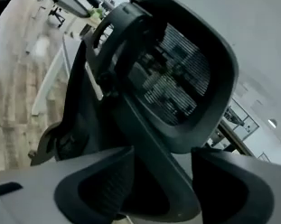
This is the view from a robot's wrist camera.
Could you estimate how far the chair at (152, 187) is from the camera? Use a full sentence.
Along the camera's viewing axis, the chair at (152, 187) is 18.7 centimeters out.
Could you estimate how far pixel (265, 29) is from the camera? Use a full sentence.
Along the camera's viewing axis, pixel (265, 29) is 195.1 centimeters out.
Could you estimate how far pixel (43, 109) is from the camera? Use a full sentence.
Along the camera's viewing axis, pixel (43, 109) is 119.8 centimeters out.
